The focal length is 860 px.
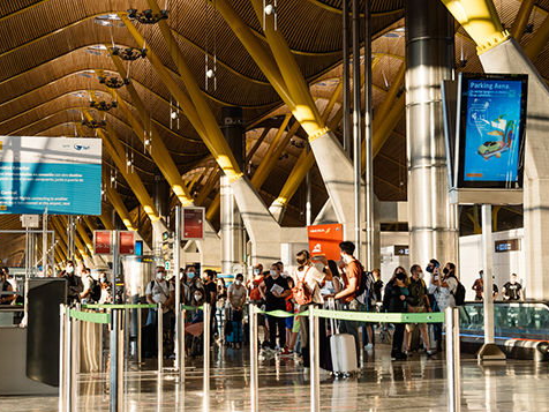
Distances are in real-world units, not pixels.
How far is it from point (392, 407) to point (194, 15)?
89.9 feet

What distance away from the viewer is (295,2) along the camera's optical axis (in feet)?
94.8

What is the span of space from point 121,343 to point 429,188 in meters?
18.2

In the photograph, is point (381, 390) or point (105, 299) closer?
point (381, 390)

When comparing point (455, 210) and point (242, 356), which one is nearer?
point (242, 356)

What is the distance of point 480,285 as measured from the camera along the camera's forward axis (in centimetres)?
2560

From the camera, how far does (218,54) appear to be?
35187mm

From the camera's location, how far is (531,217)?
1577cm

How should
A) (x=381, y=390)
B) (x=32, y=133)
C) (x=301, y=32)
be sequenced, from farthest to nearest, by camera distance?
(x=32, y=133)
(x=301, y=32)
(x=381, y=390)

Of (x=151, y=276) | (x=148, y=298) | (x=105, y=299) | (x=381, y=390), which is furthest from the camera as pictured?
(x=105, y=299)

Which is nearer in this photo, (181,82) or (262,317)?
(262,317)

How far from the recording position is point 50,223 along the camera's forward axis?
7800cm

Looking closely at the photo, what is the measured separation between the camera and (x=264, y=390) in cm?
986

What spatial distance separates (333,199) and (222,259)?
573 inches

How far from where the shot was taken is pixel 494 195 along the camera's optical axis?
1168cm

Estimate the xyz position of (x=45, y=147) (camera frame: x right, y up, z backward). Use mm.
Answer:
(-3868, 994, -14628)

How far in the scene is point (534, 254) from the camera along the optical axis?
622 inches

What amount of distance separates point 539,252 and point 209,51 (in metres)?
22.1

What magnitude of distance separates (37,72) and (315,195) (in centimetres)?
3088

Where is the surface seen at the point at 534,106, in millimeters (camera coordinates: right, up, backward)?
(4739, 1807, -15717)

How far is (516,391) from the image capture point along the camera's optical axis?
29.5ft

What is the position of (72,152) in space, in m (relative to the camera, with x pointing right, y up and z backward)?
(-3.50, 0.92, -14.95)

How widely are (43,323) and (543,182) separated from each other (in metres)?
9.55
